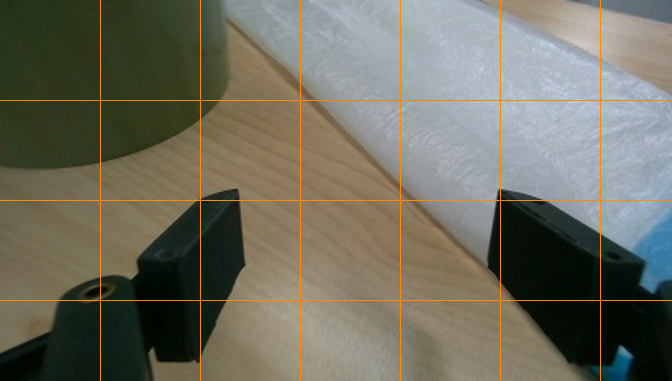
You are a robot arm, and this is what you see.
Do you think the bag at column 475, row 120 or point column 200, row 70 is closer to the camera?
point column 200, row 70
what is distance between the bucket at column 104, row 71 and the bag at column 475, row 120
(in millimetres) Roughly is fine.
204 millimetres
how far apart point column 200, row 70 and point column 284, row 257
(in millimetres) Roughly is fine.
117 millimetres
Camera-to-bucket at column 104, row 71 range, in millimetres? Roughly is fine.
152 millimetres
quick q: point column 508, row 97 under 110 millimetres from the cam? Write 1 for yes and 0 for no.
0
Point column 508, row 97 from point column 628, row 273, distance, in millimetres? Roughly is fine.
203 millimetres
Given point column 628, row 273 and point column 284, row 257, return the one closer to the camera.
point column 628, row 273
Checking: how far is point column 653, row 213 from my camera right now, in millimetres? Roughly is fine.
173 millimetres
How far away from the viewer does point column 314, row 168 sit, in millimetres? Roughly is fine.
184 millimetres
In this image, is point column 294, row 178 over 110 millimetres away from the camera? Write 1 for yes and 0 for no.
1
